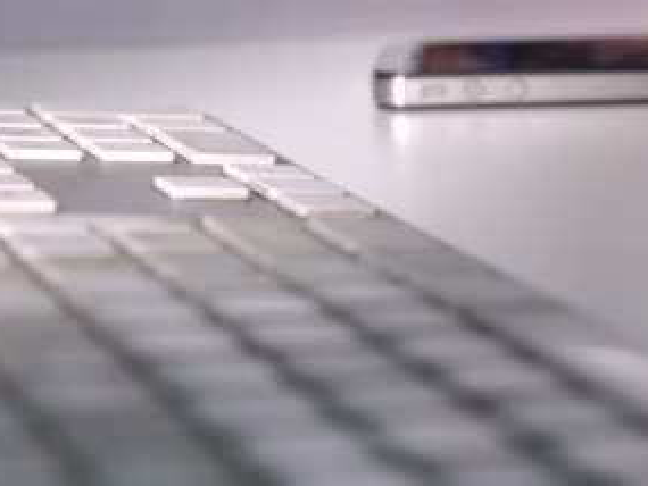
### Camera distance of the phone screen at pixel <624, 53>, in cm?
101.3 cm

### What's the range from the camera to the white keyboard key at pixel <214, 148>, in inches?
33.9 in

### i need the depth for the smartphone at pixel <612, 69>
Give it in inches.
38.9 in

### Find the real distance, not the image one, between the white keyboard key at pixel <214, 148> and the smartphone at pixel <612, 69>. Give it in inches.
6.2 in

